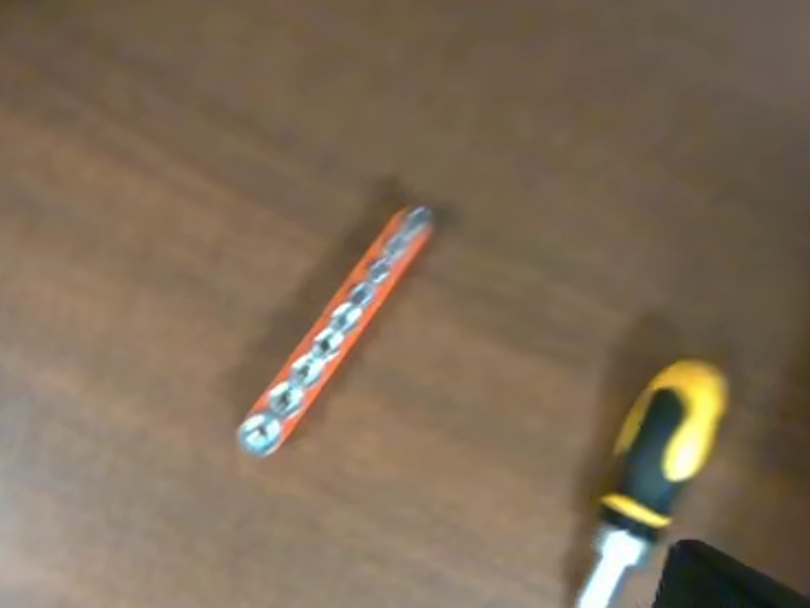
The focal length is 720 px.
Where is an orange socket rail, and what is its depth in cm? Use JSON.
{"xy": [282, 406], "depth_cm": 28.7}
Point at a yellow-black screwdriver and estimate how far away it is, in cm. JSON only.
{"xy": [672, 419], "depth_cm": 28.0}
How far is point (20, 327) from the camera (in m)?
0.304
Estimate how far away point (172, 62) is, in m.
0.315
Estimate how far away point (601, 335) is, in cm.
31.1
